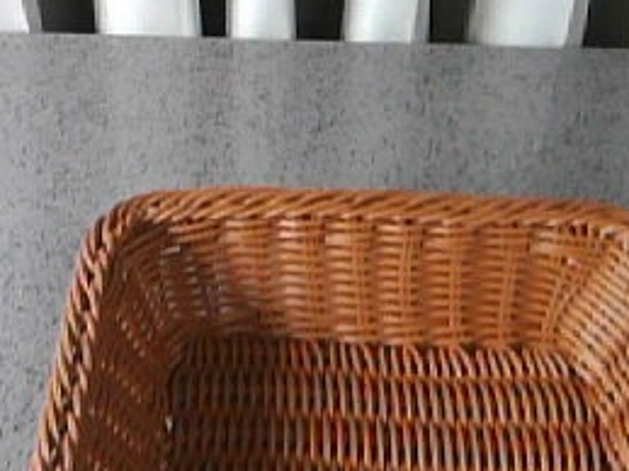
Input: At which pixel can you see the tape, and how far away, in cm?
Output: I can't tell, because I don't see any tape.
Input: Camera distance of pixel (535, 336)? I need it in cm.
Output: It's 51.9 cm away.
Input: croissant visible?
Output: no
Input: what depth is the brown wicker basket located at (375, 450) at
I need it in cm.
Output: Looks like 47.9 cm.
